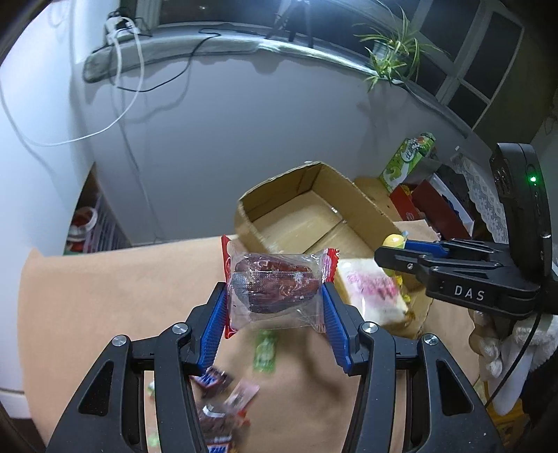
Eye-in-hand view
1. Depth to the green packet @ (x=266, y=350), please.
The camera's distance to the green packet @ (x=266, y=350) comes out to 21 centimetres.
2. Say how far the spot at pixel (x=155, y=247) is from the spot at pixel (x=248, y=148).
Measured in 3D, the distance from the spot at pixel (x=155, y=247) to the spot at pixel (x=248, y=148) is 46 centimetres.
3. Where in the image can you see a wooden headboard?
This photo doesn't show any wooden headboard.
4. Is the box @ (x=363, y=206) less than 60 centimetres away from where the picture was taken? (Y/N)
Y
